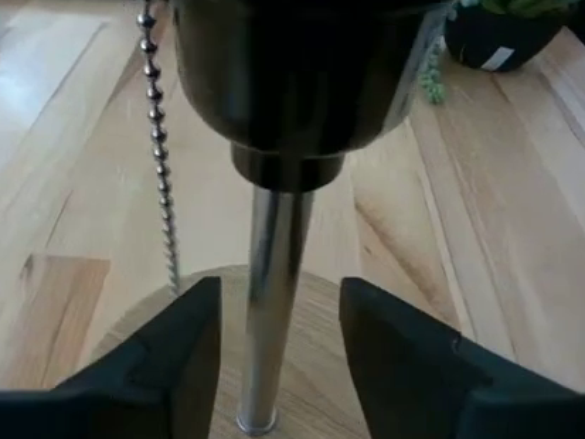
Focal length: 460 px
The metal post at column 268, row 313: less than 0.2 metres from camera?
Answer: yep
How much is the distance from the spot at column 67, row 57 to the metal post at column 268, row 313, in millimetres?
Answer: around 376 millimetres
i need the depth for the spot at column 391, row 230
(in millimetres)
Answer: around 285 millimetres
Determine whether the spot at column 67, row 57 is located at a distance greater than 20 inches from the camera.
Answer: nope
